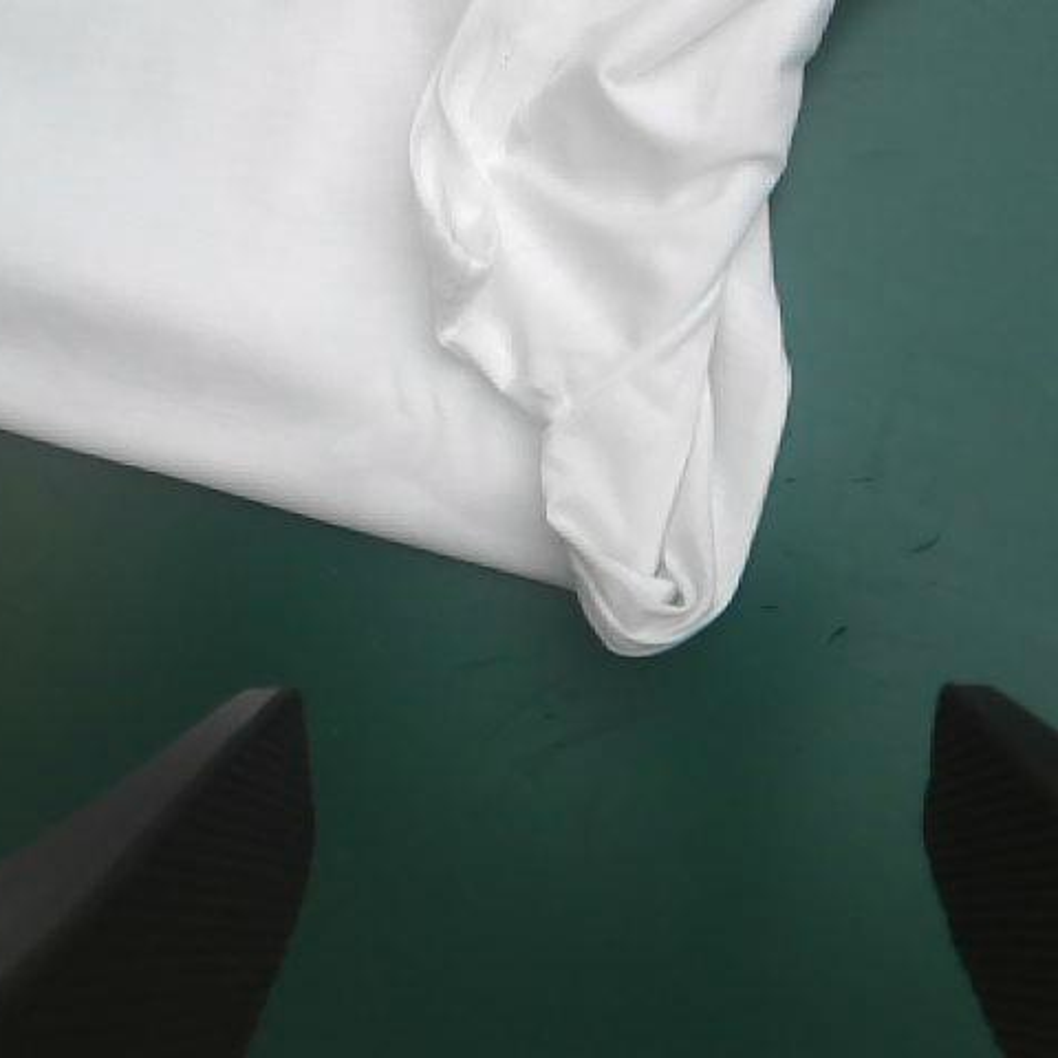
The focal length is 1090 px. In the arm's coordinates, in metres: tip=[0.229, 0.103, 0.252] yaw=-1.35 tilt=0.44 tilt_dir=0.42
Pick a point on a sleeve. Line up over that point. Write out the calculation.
Sleeve: pixel (598, 142)
Where the gripper would land: (655, 653)
Offset right in the image: about -0.017 m
Offset up in the image: about 0.126 m
Image right, in the arm's axes = (cos(yaw), sin(yaw)) = (cos(-1.35), sin(-1.35)) = (0.219, -0.976)
Image up, in the arm's axes = (-sin(yaw), cos(yaw)) = (0.976, 0.219)
Move = offset right * image right + offset up * image up = -0.017 * (0.219, -0.976) + 0.126 * (0.976, 0.219) = (0.119, 0.044) m
New position = tip + move = (0.229, 0.103) + (0.119, 0.044) = (0.348, 0.147) m
Length of the move = sqrt(0.119^2 + 0.044^2) = 0.127 m
Lined up to begin with (within 0.02 m)? 0.127 >= 0.02, so no
